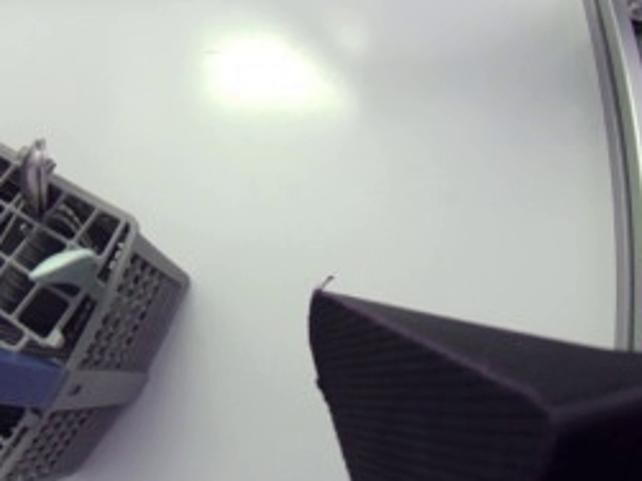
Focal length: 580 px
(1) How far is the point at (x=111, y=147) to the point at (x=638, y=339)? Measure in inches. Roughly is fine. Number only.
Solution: 14
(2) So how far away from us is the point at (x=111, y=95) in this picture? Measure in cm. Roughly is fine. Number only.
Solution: 36
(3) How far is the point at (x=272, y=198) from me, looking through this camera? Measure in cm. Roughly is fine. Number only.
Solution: 34
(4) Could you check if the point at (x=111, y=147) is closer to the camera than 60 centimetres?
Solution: yep
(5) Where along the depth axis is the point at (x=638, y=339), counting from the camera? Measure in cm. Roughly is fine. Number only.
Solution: 29
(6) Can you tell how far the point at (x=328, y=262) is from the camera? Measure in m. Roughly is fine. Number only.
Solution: 0.34
